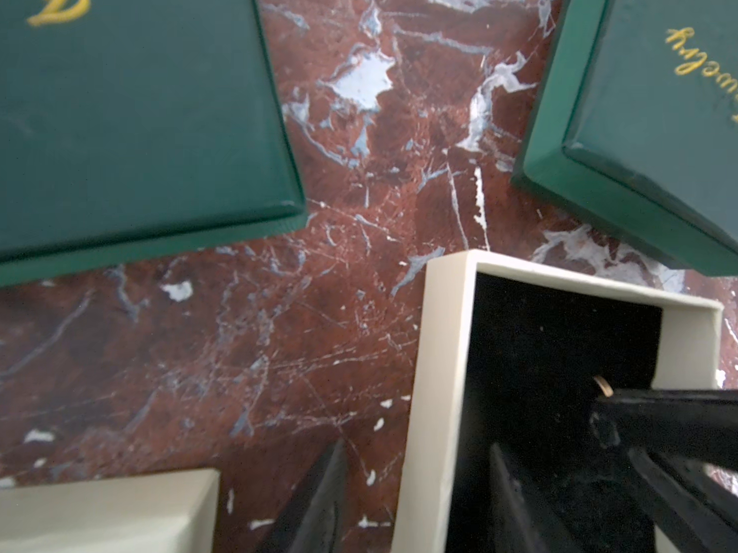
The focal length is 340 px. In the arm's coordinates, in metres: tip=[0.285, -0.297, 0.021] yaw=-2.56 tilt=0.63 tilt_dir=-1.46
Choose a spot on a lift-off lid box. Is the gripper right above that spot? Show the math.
Lift-off lid box: at (441, 362)
Spot straight below the gripper: (420, 462)
Error right in the image ≈ 0.002 m
Error up in the image ≈ 0.029 m
Image right, in the arm's axes = (cos(yaw), sin(yaw)) = (cos(-2.56), sin(-2.56)) = (-0.836, -0.549)
Image up, in the arm's axes = (-sin(yaw), cos(yaw)) = (0.549, -0.836)
Move = error right * image right + error up * image up = 0.002 * (-0.836, -0.549) + 0.029 * (0.549, -0.836) = (0.014, -0.025) m
Goal = tip + move = (0.285, -0.297) + (0.014, -0.025) = (0.299, -0.322) m
Distance to move = sqrt(0.014^2 + (-0.025)^2) = 0.029 m
Lined up (within 0.02 m)? 0.029 >= 0.02, so no
